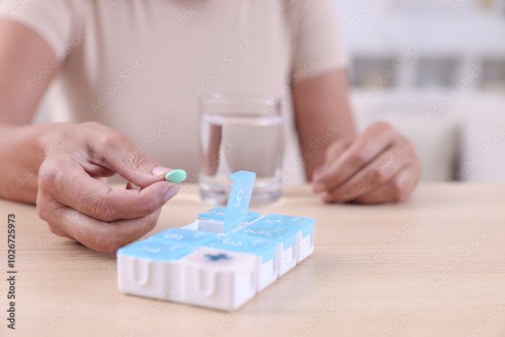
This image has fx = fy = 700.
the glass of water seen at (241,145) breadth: 0.07 m
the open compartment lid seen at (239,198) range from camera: 0.42 m
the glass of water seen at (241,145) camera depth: 0.60 m
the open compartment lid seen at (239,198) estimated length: 0.04 m
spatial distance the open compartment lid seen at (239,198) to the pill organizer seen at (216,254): 0.05 m
